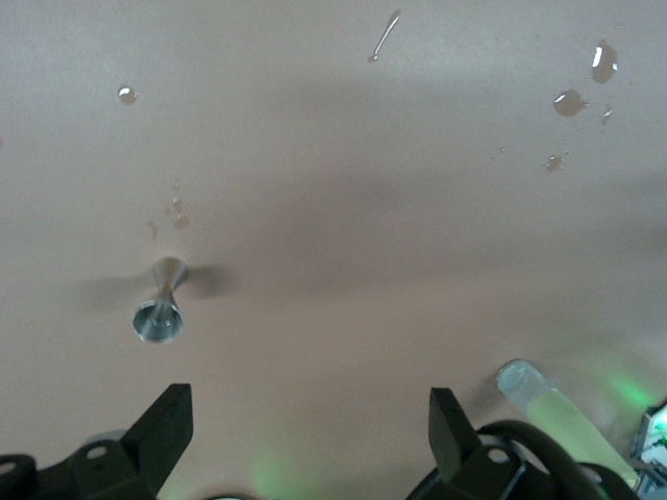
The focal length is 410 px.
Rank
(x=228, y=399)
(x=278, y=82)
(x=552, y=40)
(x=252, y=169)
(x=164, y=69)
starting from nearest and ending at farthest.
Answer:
1. (x=164, y=69)
2. (x=278, y=82)
3. (x=252, y=169)
4. (x=552, y=40)
5. (x=228, y=399)

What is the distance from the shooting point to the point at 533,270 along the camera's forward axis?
0.66 m

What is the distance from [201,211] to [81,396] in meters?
0.31

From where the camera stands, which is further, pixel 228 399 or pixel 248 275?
pixel 228 399

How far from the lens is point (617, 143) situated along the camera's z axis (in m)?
0.60

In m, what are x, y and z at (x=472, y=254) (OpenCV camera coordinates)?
(0.208, 0.000, 0.618)

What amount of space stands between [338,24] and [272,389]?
50.2 cm

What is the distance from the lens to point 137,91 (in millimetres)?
414

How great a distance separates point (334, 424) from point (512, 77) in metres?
0.59

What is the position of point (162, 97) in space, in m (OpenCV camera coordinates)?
(-0.184, -0.166, 0.423)

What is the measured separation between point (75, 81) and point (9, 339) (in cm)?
31.5

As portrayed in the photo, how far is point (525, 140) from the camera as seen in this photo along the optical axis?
56.1cm

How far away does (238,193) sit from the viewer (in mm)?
485

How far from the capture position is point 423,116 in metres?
0.51

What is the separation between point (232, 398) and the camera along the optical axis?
60.5cm

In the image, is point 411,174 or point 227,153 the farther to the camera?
point 411,174

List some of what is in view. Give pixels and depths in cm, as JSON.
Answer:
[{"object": "tall pale green bottle", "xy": [551, 401], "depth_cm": 64.7}, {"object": "metal hourglass-shaped jigger", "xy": [158, 307], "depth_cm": 39.8}]

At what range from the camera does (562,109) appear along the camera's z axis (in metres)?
0.56
